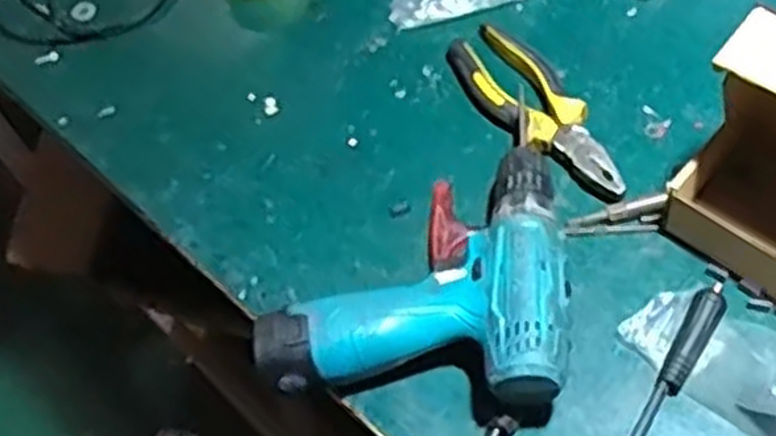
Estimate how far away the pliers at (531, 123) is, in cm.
72.5
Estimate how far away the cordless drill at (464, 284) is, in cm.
63.0
